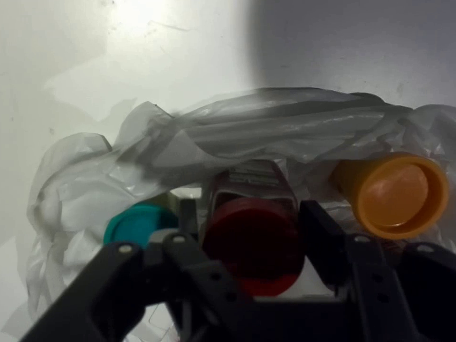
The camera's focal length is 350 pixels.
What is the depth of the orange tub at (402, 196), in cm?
20.6
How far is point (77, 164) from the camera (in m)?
0.202
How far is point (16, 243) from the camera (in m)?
0.275
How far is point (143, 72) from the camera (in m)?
0.234
